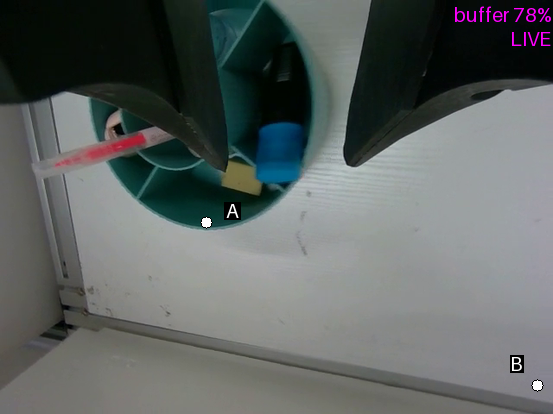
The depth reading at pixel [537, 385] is 29.0 cm.
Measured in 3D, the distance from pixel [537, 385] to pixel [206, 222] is 31.2 cm.
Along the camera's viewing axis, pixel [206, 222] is 22.9 cm out.
